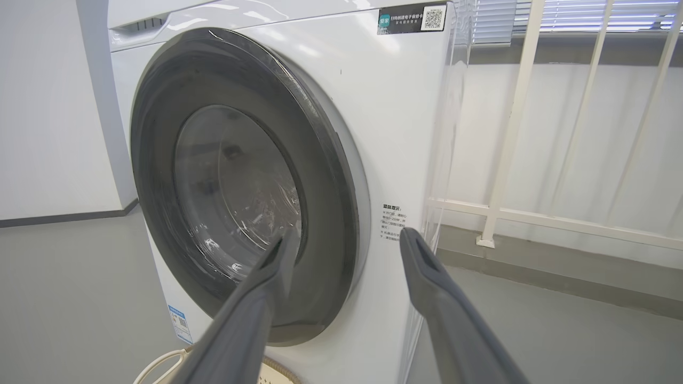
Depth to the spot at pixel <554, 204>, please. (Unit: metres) Approximately 0.95 m.
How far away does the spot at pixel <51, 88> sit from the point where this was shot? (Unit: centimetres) Approximately 109 cm.
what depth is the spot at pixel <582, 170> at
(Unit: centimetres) Approximately 90 cm.
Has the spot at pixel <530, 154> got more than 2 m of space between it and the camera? Nope.
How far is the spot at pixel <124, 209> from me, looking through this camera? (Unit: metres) Approximately 1.47 m.
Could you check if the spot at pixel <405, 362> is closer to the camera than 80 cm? Yep.
